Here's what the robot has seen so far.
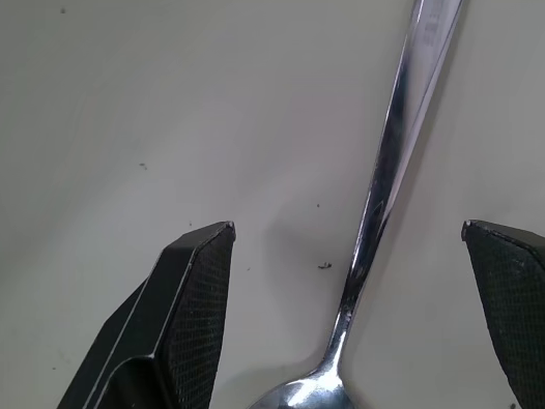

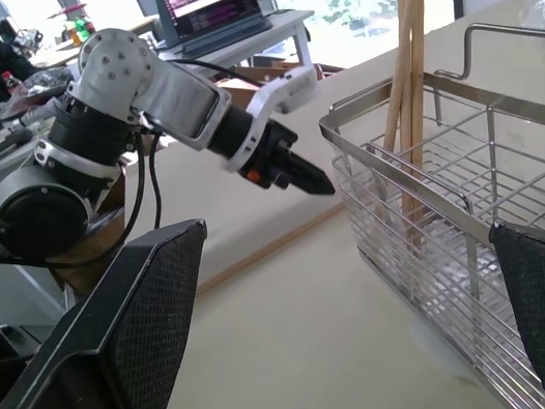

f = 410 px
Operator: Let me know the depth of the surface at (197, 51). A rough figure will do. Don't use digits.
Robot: One hundred forty-four centimetres.
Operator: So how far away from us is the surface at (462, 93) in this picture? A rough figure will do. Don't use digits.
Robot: Twenty-five centimetres.
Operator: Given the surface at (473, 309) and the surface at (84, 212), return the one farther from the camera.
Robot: The surface at (84, 212).
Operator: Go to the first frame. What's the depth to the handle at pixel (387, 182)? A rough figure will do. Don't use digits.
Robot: Eleven centimetres.
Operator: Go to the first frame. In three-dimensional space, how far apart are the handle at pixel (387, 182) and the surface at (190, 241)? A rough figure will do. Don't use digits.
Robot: Five centimetres.
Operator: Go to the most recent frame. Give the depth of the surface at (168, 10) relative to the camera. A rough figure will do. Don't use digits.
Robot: One hundred fifty-one centimetres.
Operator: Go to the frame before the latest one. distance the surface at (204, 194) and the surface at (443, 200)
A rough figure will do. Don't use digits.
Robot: Six centimetres.
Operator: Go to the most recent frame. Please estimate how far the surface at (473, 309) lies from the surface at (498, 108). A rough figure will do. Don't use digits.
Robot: Twelve centimetres.
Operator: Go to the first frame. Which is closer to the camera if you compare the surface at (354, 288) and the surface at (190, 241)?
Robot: The surface at (190, 241).
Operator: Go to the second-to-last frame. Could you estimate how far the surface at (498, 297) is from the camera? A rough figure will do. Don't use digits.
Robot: Eight centimetres.
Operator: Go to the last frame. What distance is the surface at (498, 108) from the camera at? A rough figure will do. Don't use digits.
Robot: Twenty-three centimetres.
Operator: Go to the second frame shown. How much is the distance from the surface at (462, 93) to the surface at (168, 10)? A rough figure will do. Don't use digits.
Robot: One hundred fifty centimetres.
